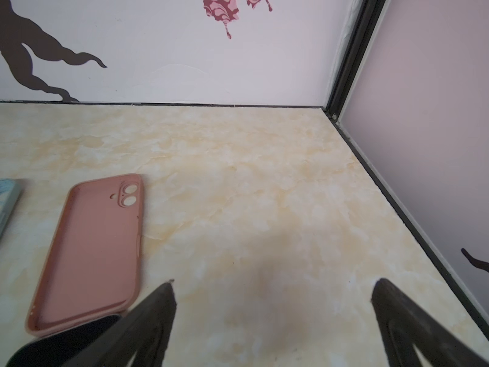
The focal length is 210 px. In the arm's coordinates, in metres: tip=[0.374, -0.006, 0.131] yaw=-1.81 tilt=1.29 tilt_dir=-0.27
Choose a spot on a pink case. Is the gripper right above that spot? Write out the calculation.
Pink case: at (93, 251)
Spot straight below the gripper: (253, 347)
Offset right in the image ~ -0.165 m
Offset up in the image ~ 0.068 m
Image right, in the arm's axes = (cos(yaw), sin(yaw)) = (cos(-1.81), sin(-1.81)) = (-0.237, -0.972)
Image up, in the arm's axes = (-sin(yaw), cos(yaw)) = (0.972, -0.237)
Move = offset right * image right + offset up * image up = -0.165 * (-0.237, -0.972) + 0.068 * (0.972, -0.237) = (0.105, 0.144) m
Goal = tip + move = (0.374, -0.006) + (0.105, 0.144) = (0.479, 0.138) m
Length of the move = sqrt(0.105**2 + 0.144**2) = 0.178 m
Lined up (within 0.02 m)? 0.178 >= 0.02, so no
